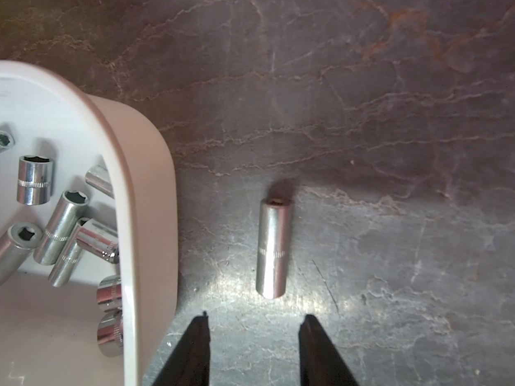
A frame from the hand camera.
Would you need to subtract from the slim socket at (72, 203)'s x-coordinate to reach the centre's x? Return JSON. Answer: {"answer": "no"}
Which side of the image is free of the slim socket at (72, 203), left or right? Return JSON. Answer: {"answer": "right"}
